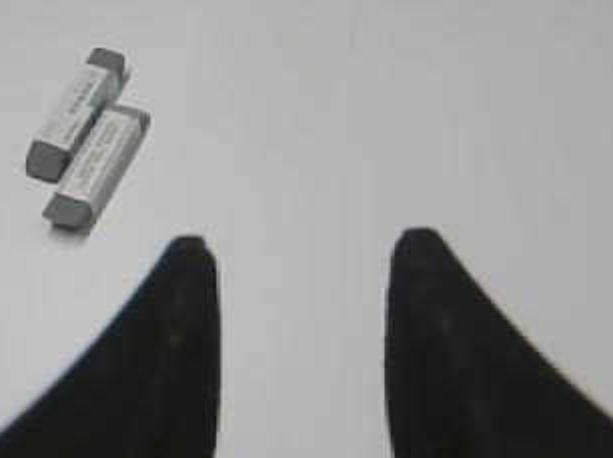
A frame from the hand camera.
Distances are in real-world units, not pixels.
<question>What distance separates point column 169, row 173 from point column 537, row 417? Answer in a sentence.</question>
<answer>The distance is about 31.0 centimeters.</answer>
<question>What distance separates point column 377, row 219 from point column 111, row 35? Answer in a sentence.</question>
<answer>The distance is about 14.2 centimeters.</answer>
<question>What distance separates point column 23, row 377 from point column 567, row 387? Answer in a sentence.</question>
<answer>The distance is about 27.9 centimeters.</answer>
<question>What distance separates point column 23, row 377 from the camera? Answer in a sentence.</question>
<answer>Point column 23, row 377 sits about 33.8 centimeters away.</answer>
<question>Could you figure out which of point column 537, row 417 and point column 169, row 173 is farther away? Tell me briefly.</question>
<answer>Looks like point column 169, row 173.</answer>
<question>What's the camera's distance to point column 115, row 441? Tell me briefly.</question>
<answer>Estimated at 7.8 centimeters.</answer>
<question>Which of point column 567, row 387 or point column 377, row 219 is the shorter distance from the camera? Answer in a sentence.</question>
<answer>Point column 567, row 387 is the nearer one.</answer>
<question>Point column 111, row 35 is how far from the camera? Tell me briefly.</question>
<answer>Roughly 41.6 centimeters.</answer>
